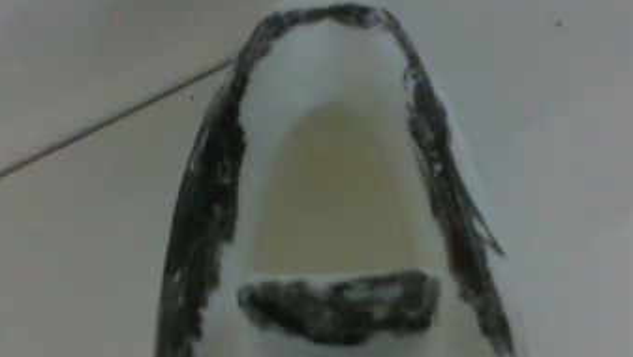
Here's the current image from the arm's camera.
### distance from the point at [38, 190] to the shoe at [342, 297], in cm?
11.7

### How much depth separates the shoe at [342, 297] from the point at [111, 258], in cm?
9.1

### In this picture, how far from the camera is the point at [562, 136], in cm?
19.2

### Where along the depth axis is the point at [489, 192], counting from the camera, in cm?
18.9

